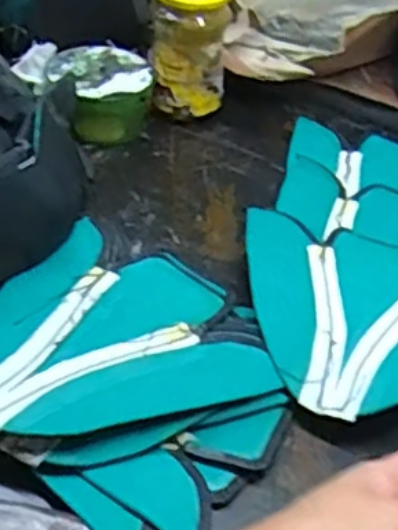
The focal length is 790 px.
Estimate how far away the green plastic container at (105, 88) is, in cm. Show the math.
Edge pixels: (45, 79), (154, 79)
Physical size ≈ 10.8 cm
Apparent size = 154 - 45 = 109 px
Depth = focal length × physical size / apparent size = 790 × 10.8 / 109 = 78.3 cm
